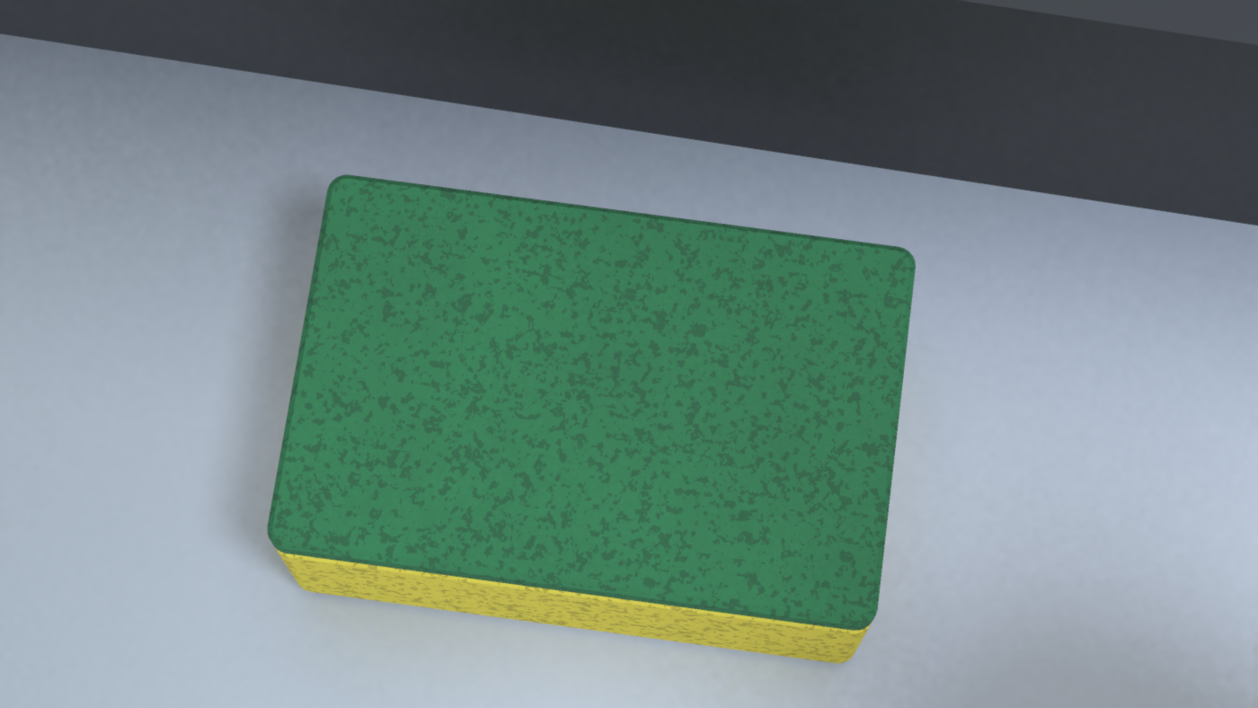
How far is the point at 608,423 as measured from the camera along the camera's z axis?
0.40m

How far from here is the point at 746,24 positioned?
403 mm

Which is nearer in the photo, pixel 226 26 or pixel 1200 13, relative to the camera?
pixel 1200 13

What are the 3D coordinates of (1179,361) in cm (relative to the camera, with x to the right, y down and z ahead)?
(9.6, 0.1, 44.5)

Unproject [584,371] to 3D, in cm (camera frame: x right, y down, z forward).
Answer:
(-0.7, 0.3, 40.3)

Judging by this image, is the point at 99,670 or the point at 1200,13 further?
the point at 99,670

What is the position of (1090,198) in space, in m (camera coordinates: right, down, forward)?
(0.081, -0.028, 0.452)

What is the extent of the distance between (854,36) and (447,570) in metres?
0.10

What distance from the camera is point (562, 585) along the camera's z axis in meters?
0.39

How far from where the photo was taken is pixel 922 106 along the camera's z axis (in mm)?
424

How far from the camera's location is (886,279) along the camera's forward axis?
1.335 feet

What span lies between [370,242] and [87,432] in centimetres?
6.9

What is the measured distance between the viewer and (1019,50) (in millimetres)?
396

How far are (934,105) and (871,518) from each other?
7.3 centimetres

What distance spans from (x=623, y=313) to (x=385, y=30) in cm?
6.7

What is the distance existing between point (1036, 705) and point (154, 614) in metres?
0.15

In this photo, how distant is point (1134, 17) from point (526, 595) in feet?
0.43

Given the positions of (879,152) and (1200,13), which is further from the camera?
(879,152)

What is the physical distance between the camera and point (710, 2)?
39.7cm

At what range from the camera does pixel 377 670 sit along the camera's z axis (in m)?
0.43

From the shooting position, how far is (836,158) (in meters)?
0.45
